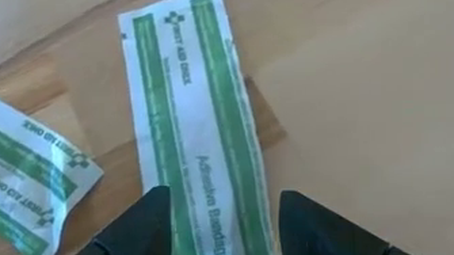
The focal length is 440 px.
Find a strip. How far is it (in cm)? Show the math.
Pixel: (193, 128)
Edge pixels: (138, 152), (254, 125)
Span in pixels = sqrt((254 - 138)**2 + (152 - 125)**2) = 119 px
Actual span ~ 3.5 cm
Depth = focal length * actual span / span in pixels = 440 * 3.5 / 119 = 12.9 cm
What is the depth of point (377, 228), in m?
0.114
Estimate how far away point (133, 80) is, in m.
0.137
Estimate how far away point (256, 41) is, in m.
0.136
